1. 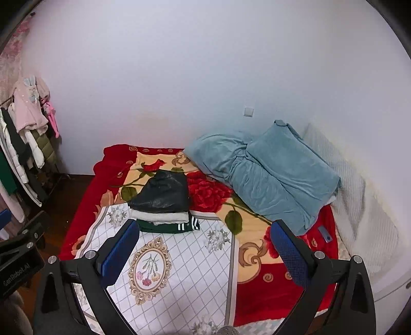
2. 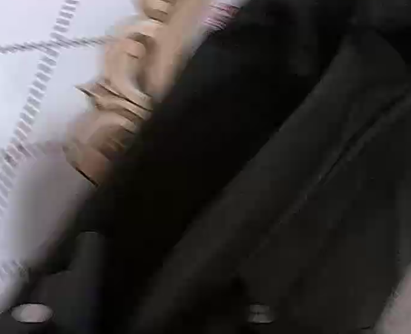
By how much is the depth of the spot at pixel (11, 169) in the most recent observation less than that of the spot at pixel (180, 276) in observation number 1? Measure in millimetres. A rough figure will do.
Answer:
516 mm
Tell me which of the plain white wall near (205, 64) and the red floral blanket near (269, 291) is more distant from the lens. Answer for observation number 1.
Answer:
the plain white wall
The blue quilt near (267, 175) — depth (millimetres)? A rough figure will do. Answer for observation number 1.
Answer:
1055 mm
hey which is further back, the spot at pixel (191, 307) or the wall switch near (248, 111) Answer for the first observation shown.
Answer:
the wall switch near (248, 111)
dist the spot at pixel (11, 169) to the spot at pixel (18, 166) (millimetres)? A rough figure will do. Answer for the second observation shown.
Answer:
4 mm
